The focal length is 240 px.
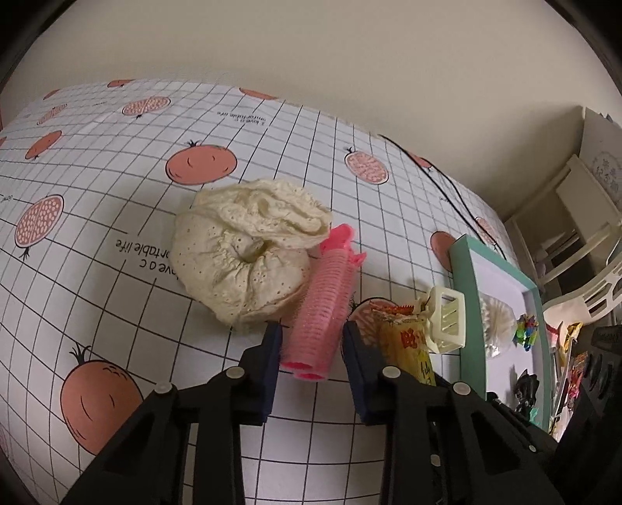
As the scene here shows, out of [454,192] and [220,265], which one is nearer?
[220,265]

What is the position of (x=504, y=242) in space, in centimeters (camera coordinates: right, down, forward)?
(38.8, -4.9, 36.0)

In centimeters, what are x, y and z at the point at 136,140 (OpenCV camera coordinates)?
(-19.0, -13.9, 18.2)

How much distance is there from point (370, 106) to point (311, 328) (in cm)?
39.7

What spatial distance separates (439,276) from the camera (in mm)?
228

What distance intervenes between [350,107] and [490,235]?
13.38 inches

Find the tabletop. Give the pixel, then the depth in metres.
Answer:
[117, 295], 0.117 metres

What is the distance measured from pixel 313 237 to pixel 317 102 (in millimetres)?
327

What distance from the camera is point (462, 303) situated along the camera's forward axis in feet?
0.57

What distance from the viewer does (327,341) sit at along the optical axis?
111 millimetres

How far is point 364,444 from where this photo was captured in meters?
0.12

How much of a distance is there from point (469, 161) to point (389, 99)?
0.22 meters

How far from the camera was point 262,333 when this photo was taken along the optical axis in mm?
143

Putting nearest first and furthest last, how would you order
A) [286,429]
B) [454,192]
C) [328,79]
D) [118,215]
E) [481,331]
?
[286,429] → [118,215] → [481,331] → [328,79] → [454,192]

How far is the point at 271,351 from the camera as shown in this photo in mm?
93

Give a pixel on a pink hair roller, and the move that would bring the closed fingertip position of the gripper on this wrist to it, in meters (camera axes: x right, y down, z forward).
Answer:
(325, 307), offset (0.008, -0.014, -0.007)

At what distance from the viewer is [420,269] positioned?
0.22m

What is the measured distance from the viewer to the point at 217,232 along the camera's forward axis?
129mm

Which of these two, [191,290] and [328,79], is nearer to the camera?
[191,290]
